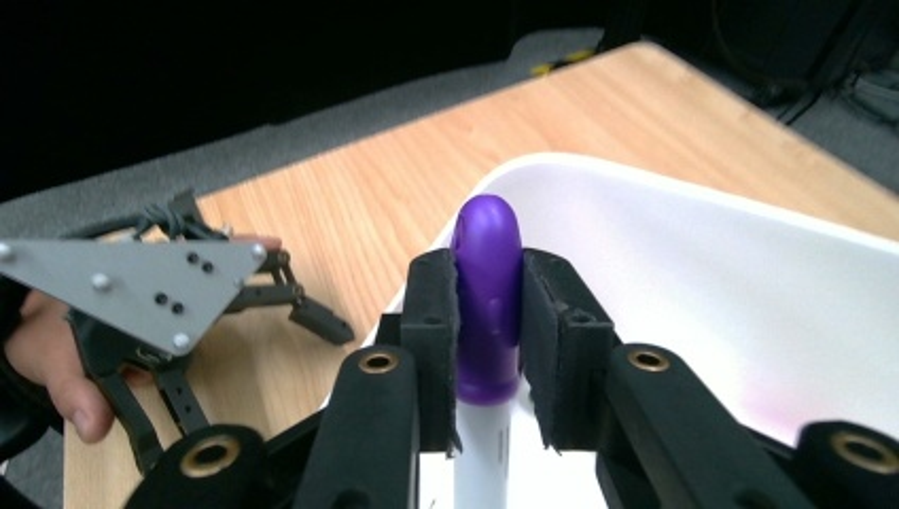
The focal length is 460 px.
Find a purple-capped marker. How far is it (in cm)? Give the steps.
Position in the image: (484, 234)
Opposite edges: (485, 195), (491, 403)
Size in the image = √((491 - 485)² + (403 - 195)²) = 208 px
True size ≈ 4.7 cm
Distance = focal length × true size / size in the image = 460 × 4.7 / 208 = 10.4 cm
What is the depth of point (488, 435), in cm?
11.2
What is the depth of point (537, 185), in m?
0.197
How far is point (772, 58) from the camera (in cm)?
134.3
